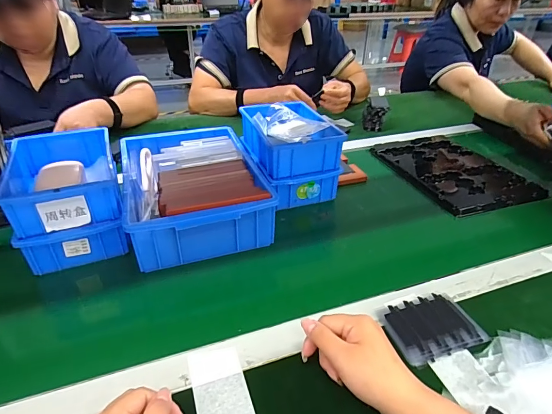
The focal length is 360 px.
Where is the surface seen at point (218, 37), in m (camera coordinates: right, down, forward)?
(-0.164, -0.480, 1.030)

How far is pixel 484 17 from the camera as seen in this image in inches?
41.39

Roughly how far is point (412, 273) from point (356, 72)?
0.686 metres

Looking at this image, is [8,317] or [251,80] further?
[251,80]

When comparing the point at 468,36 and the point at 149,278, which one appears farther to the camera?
the point at 468,36

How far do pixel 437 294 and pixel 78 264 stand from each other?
0.478 meters

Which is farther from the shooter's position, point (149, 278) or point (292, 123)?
point (292, 123)

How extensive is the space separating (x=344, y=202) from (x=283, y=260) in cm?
15.6

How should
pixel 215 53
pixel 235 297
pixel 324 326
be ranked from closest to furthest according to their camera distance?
pixel 324 326
pixel 235 297
pixel 215 53

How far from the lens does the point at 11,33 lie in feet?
2.711

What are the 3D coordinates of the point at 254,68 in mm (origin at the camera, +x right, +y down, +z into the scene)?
(-64, -418, 1100)

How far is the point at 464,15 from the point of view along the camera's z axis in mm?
1096

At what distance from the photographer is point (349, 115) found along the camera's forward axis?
1.034m

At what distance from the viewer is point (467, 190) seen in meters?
0.693

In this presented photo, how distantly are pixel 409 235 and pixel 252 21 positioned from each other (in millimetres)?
770

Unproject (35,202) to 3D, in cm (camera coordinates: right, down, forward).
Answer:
(-29.1, -0.5, 44.1)

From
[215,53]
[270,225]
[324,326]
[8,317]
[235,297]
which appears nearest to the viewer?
[324,326]

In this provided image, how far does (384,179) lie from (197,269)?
0.406 meters

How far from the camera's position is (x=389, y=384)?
30.2 cm

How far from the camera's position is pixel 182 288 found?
0.580 m

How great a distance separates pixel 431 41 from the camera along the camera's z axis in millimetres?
1106

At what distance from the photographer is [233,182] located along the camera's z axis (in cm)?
56.0

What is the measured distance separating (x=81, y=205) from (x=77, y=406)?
0.770 feet
